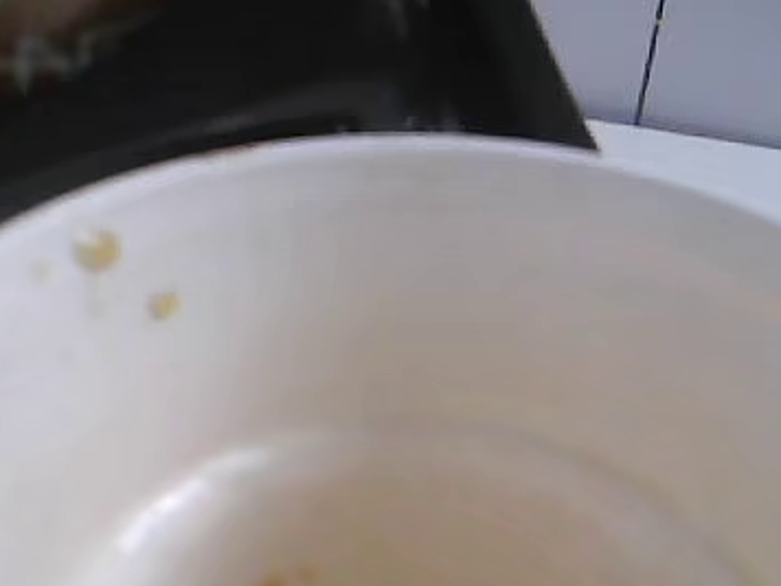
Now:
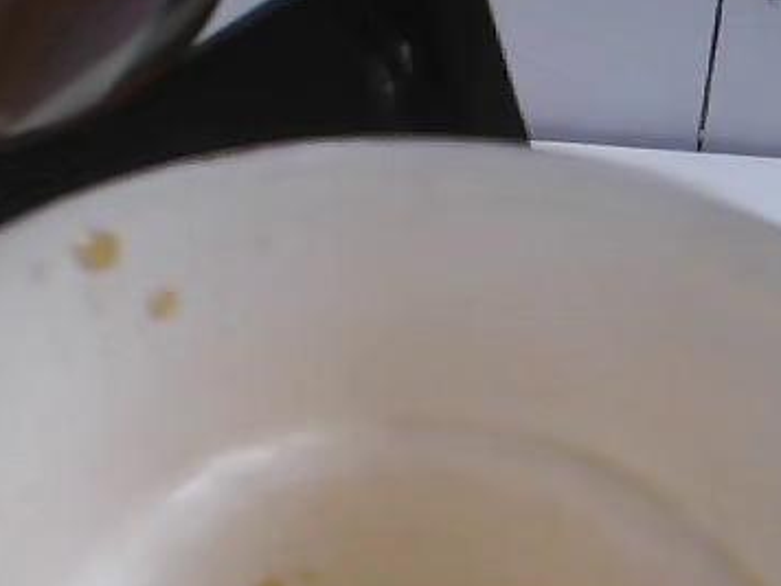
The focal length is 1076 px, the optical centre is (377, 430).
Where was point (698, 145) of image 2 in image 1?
[636, 119]
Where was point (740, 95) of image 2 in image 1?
[681, 73]
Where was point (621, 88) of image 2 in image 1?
[567, 56]
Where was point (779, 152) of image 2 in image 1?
[715, 133]
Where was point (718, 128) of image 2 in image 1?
[658, 104]
